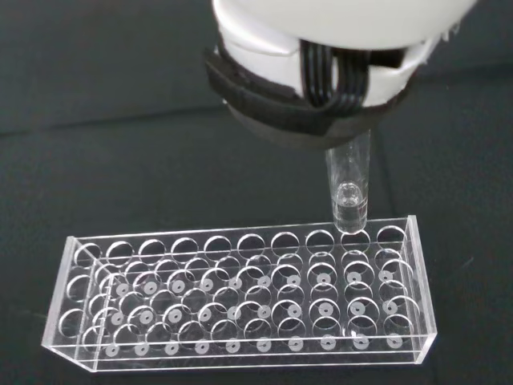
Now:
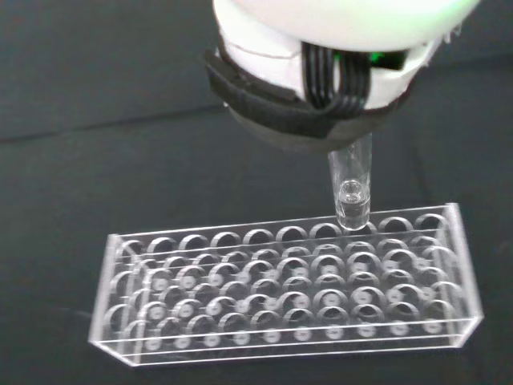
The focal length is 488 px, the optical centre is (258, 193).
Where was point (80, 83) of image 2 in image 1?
[53, 80]
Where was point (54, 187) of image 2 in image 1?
[20, 185]
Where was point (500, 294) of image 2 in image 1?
[462, 310]
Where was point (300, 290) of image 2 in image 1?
[260, 300]
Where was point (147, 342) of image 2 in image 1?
[104, 348]
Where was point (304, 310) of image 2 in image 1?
[265, 321]
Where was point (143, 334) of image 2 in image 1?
[101, 340]
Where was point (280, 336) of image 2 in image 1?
[241, 346]
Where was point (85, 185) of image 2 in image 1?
[51, 185]
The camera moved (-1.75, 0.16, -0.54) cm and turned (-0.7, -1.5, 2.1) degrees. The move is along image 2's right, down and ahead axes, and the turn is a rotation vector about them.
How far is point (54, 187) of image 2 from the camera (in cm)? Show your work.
Same point in image 1: (20, 185)
Lens distortion: small
Corrected for the turn = (20, 185) rotated by (0.7, 1.5, -2.1) degrees = (35, 188)
Disparity in x = 35 - 54 = -19 px
Pixels from centre = 35 - 258 = -223 px
Depth = (focal length * move right - pixels from centre * move ahead) / disparity = (488 * (-1.75) - (-223) * (-0.54)) / (-19) = (-854 - 120.42) / (-19) = -974.42 / (-19) = 51.3 cm
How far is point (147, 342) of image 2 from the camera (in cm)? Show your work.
Same point in image 1: (104, 348)
Lens distortion: small
Corrected for the turn = (104, 348) rotated by (0.7, 1.5, -2.1) degrees = (124, 346)
Disparity in x = 124 - 147 = -23 px
Pixels from centre = 124 - 258 = -134 px
Depth = (focal length * move right - pixels from centre * move ahead) / disparity = (488 * (-1.75) - (-134) * (-0.54)) / (-23) = (-854 - 72.36) / (-23) = -926.36 / (-23) = 40.3 cm
